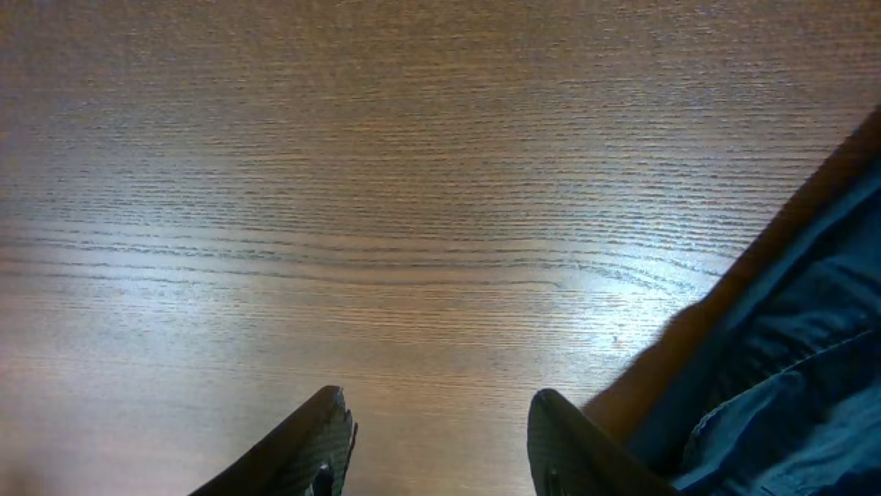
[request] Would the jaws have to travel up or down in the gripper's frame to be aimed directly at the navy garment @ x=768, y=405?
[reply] down
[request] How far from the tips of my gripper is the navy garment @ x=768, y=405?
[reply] 19.3 centimeters
